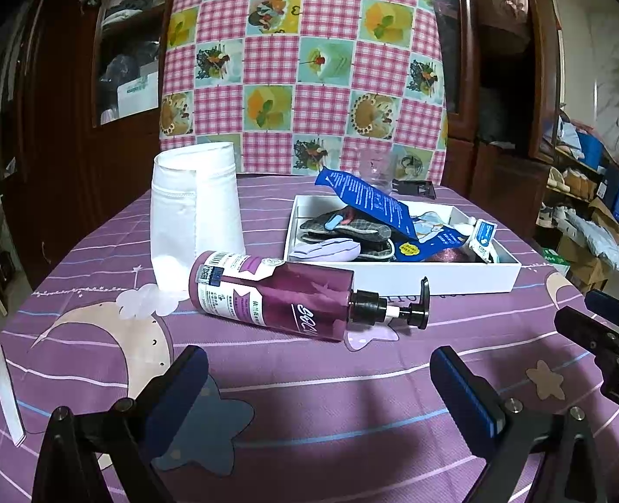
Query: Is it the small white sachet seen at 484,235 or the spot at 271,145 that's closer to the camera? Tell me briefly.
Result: I'd say the small white sachet seen at 484,235.
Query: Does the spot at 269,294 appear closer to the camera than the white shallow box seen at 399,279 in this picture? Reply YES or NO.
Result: YES
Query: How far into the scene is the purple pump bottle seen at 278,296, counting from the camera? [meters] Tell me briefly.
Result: Maybe 0.188 m.
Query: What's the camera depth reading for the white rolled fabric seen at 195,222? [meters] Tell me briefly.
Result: That's 0.236 m.
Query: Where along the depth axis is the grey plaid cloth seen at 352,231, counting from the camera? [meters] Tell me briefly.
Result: About 0.266 m from the camera.
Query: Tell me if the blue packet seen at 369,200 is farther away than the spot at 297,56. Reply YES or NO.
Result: NO
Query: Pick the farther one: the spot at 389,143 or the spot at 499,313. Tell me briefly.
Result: The spot at 389,143 lies farther out.
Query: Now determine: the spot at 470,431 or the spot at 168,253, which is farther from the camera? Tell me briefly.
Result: I'd go with the spot at 168,253.
